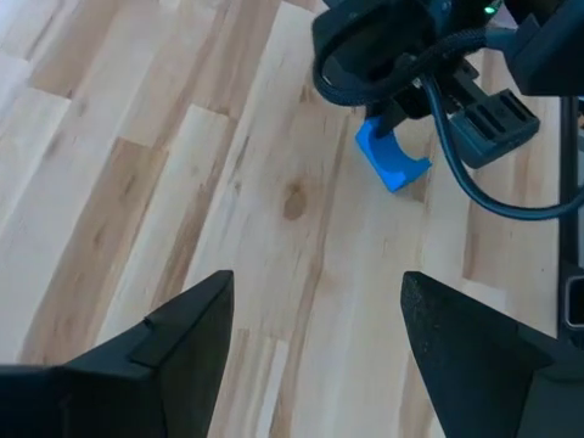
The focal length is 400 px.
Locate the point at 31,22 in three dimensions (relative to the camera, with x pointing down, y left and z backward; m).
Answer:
(-0.164, 0.218, -0.325)

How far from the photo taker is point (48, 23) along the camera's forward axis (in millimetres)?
328

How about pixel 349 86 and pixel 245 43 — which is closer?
pixel 349 86

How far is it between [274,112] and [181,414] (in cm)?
30.8

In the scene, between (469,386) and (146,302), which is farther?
(146,302)

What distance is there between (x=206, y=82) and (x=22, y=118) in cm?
14.6

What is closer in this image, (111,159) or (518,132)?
(518,132)

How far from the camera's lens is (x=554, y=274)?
354 millimetres

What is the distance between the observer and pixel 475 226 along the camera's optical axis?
35.2 cm

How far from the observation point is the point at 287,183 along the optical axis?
329 mm

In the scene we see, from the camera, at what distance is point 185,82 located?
33.7 centimetres

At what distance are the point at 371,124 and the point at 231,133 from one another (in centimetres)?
11.6

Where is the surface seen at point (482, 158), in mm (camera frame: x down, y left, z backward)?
(-35, -110, -228)

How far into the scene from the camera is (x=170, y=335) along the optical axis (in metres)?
0.07

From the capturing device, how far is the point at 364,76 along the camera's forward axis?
9.31 inches

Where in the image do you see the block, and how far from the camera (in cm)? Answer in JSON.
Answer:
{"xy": [387, 158], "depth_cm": 33.1}

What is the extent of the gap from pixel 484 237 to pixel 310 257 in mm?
162

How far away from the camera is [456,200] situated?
35.7 centimetres
